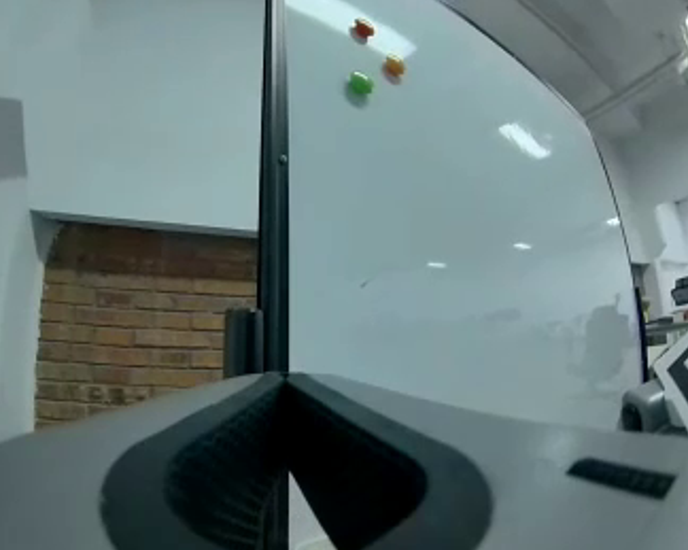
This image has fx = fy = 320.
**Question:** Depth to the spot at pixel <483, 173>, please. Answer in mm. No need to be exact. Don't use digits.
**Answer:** three hundred ninety-five millimetres

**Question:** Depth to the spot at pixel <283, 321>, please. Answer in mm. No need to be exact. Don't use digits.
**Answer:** two hundred ten millimetres

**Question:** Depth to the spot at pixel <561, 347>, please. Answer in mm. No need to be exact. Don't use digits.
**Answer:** four hundred forty-five millimetres

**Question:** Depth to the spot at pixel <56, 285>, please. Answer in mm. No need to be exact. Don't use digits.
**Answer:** seven hundred twenty-nine millimetres

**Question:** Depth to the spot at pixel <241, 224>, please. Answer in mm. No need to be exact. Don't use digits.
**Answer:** nine hundred fifty-eight millimetres

